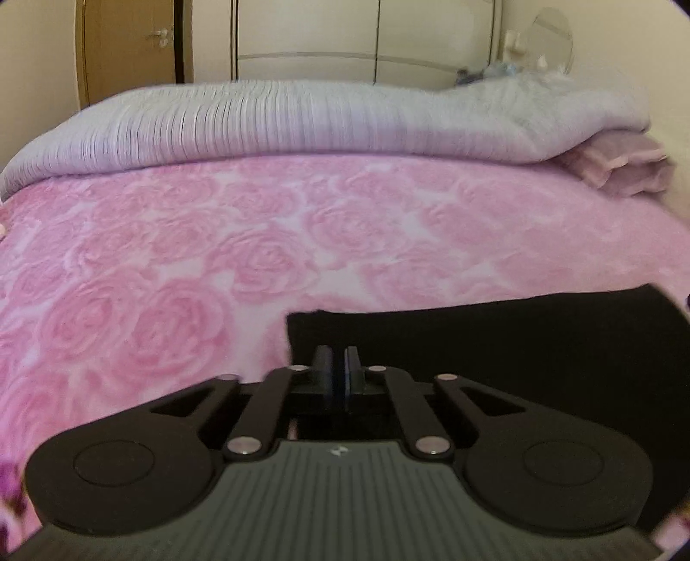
The point at x=344, y=125 has a depth from the camera of 22.1 in.
The rolled lilac-grey ribbed duvet at pixel x=324, y=121 has a depth from the camera of 21.9 in.
The black garment at pixel x=495, y=332 has a depth from the camera of 8.2 in.
The point at x=271, y=362 has a depth from the camera of 8.2 in.
The wooden door at pixel x=129, y=47 has a depth from the camera of 48.8 in.
The pink rose-patterned bed cover at pixel x=215, y=241 has a depth from the camera of 13.3 in.
The distance between the camera and the point at x=108, y=62 comes out to 50.1 in.
When the point at x=473, y=23 and the point at x=217, y=344 are compared by camera distance, the farther is the point at x=473, y=23.
